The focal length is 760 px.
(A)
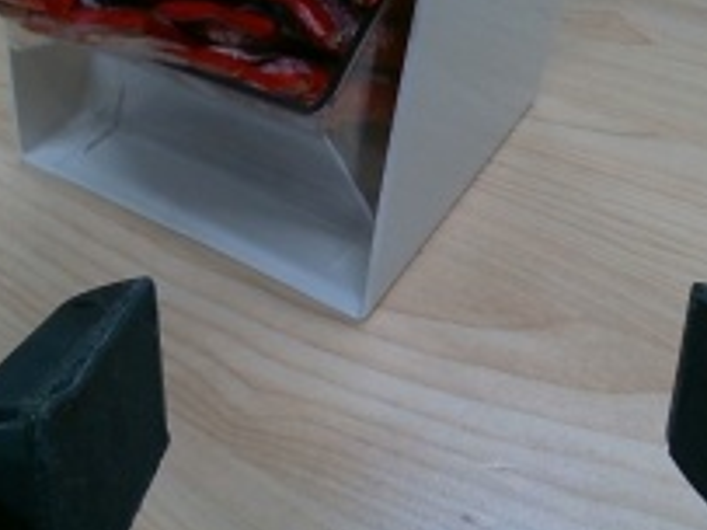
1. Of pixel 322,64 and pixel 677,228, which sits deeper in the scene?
pixel 677,228
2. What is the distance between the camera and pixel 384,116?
181 mm
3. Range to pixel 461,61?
196 mm
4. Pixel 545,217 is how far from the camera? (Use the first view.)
243 mm
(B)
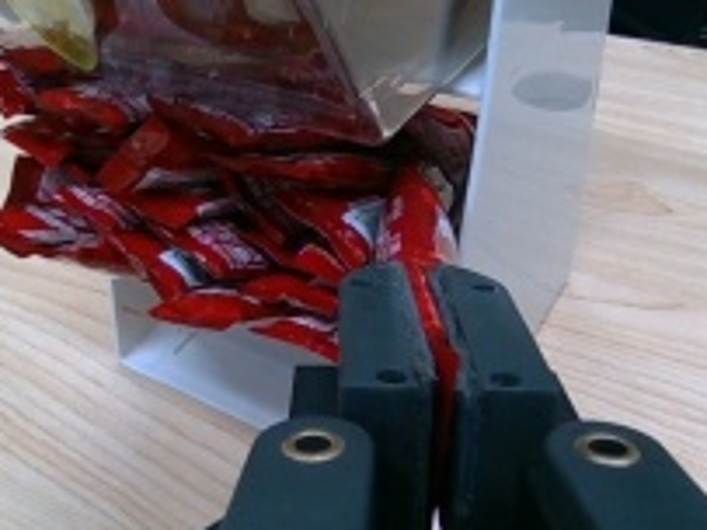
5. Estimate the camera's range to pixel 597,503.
64 mm
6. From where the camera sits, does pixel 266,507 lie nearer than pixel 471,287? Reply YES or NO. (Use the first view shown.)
YES
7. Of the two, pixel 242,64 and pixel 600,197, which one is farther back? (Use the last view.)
pixel 600,197
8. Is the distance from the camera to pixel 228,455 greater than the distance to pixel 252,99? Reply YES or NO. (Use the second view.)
YES
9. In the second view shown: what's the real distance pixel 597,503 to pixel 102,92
154 mm
